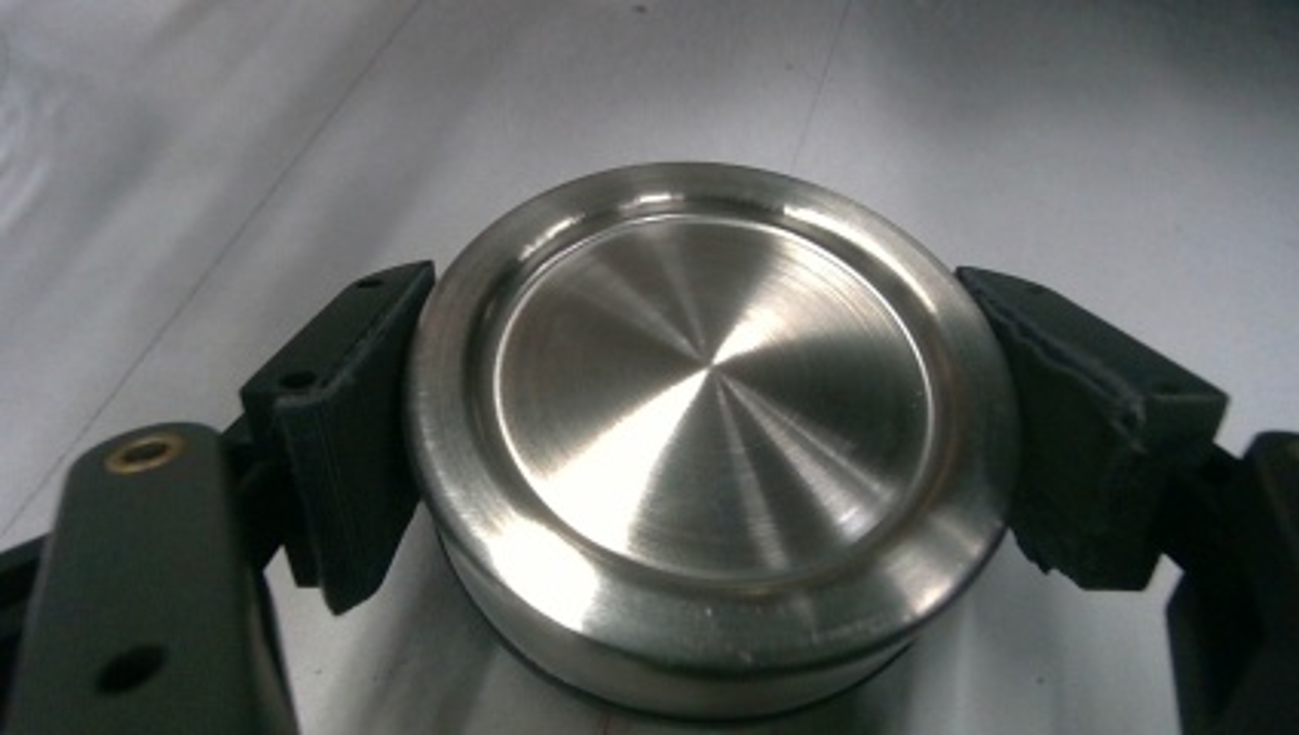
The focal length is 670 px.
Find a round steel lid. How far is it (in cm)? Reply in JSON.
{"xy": [715, 408], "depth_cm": 7.6}
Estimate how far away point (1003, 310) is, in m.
0.09
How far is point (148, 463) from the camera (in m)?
0.07
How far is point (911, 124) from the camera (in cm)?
14.1
